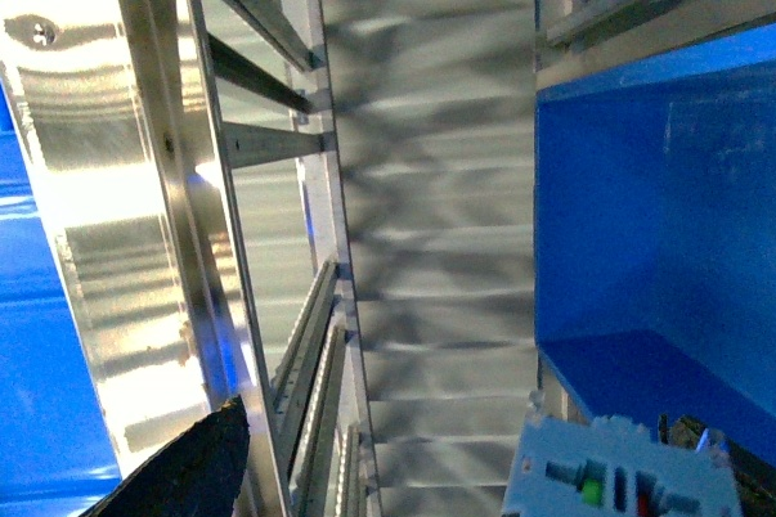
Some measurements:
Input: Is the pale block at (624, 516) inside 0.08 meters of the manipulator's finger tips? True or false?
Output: True.
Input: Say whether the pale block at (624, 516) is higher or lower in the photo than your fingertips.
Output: Lower.
